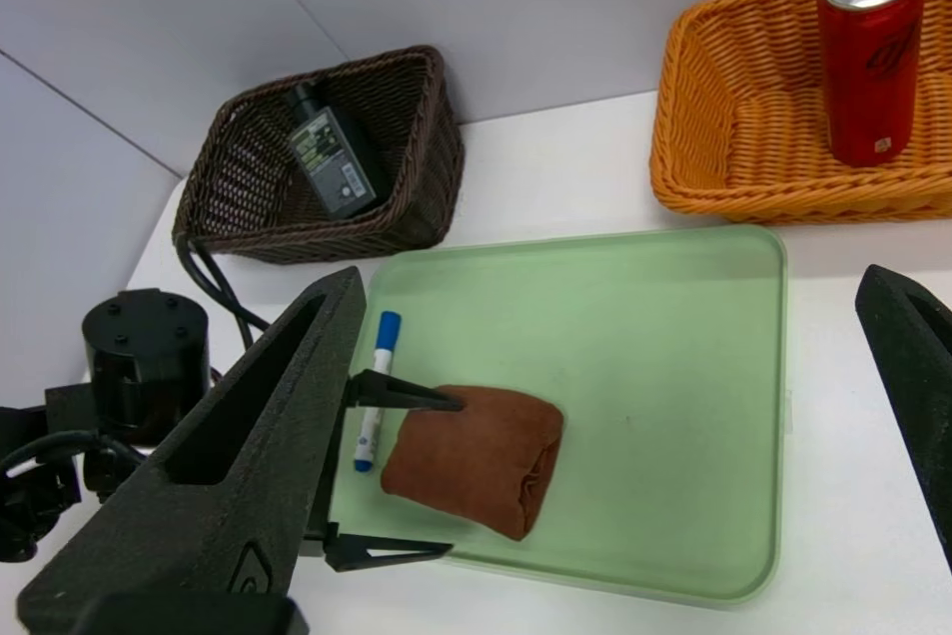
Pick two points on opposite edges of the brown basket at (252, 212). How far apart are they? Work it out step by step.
Real size ≈ 29.5 cm
Edges: (182, 197), (459, 138)
Apparent size = √((459 − 182)² + (197 − 138)²) = 283 px
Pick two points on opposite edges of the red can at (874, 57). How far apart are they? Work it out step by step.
Real size ≈ 5.6 cm
Edges: (821, 55), (917, 59)
Apparent size = √((917 − 821)² + (59 − 55)²) = 96 px
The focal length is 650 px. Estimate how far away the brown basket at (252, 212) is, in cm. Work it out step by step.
Depth = focal length × real size / apparent size = 650 × 29.5 / 283 = 67.8 cm
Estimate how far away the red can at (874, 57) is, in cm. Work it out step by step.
Depth = focal length × real size / apparent size = 650 × 5.6 / 96 = 37.9 cm
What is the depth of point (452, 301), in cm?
59.1
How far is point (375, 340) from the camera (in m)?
0.61
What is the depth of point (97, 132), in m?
0.79
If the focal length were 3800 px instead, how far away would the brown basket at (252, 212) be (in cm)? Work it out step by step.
Depth = focal length × real size / apparent size = 3800 × 29.5 / 283 = 396.1 cm
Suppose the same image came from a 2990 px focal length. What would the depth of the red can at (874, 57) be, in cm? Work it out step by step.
Depth = focal length × real size / apparent size = 2990 × 5.6 / 96 = 174.4 cm
